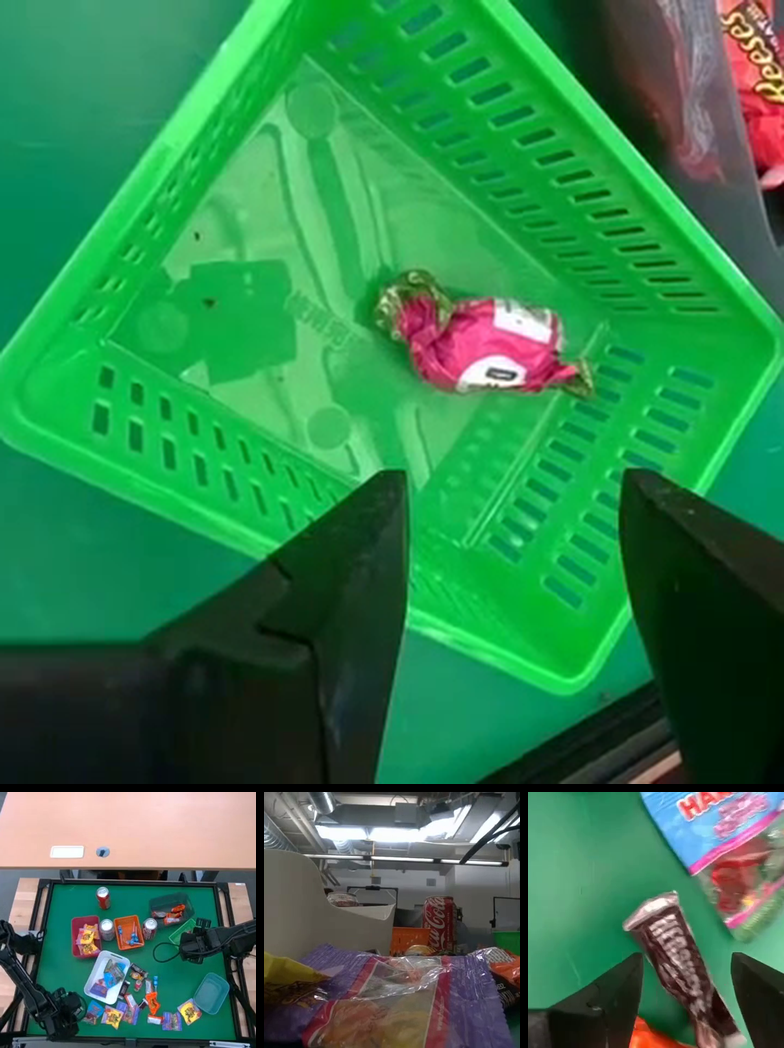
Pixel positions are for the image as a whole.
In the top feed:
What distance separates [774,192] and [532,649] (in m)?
0.172

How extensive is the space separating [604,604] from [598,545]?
16 millimetres

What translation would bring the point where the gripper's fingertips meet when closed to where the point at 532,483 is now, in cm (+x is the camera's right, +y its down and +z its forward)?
(2.4, 0.9, 10.5)

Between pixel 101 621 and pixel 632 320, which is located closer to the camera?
pixel 101 621

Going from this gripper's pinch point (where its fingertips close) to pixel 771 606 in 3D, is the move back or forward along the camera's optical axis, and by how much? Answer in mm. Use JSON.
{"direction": "back", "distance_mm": 43}

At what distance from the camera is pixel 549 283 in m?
0.210

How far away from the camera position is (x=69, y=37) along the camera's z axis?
6.00 inches

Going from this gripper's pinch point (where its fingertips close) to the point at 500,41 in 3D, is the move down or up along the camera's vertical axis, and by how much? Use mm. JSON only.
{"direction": "up", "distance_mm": 85}

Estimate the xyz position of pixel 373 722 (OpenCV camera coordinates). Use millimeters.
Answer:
(-2, 41, 87)

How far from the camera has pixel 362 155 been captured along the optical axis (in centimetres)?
18.1

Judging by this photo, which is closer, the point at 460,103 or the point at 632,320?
the point at 460,103

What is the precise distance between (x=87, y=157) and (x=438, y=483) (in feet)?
0.398

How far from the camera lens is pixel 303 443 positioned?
190 mm

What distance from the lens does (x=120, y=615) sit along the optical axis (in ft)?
0.597

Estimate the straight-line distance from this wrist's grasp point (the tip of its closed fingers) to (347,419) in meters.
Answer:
0.091

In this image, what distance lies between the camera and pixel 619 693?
0.264 m

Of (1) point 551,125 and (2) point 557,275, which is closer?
(1) point 551,125

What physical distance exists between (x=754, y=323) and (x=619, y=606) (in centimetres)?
8.0

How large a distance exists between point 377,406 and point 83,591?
8.6 cm

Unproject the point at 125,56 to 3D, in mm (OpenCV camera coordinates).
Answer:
(-58, -73, 157)

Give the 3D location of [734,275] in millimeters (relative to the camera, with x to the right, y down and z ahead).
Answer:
(84, -28, 166)

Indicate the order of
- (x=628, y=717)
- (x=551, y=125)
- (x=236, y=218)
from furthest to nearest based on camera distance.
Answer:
(x=628, y=717), (x=236, y=218), (x=551, y=125)

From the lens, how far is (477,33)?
135 mm

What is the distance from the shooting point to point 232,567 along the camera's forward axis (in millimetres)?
191

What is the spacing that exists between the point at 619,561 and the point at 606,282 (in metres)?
0.078

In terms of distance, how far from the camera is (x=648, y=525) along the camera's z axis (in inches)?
3.67

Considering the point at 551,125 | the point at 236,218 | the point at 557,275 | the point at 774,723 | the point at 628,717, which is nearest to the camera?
the point at 774,723
